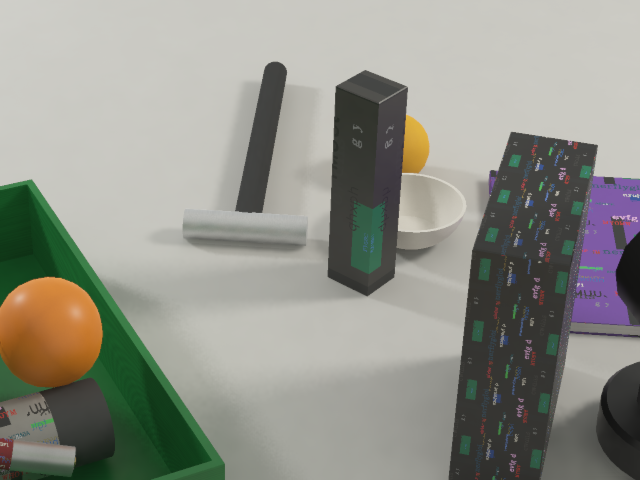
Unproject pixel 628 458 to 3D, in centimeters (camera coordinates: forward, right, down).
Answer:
(112.6, 22.6, 16.0)

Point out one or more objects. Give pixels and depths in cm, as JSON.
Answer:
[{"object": "box", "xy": [520, 308], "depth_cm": 102.5}, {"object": "battery", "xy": [37, 457], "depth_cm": 104.6}]

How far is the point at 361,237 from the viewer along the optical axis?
4.232 feet

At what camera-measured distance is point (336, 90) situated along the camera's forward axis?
1.24 metres

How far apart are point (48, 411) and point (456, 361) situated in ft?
1.13

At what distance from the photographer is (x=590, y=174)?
1095 millimetres

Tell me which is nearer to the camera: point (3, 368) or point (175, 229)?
point (3, 368)

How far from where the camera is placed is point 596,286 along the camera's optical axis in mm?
1319

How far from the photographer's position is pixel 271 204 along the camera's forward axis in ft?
4.71

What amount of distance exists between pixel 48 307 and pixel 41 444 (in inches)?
3.77

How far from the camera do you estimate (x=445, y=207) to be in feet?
4.62

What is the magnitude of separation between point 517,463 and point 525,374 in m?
0.08

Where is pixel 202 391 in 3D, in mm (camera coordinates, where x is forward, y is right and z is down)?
(1204, -92, 119)

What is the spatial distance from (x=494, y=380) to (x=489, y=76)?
2.188ft

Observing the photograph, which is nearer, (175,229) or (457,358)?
(457,358)

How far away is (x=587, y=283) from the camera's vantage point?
132.3cm

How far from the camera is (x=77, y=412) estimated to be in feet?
3.57

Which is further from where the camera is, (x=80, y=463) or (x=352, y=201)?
(x=352, y=201)
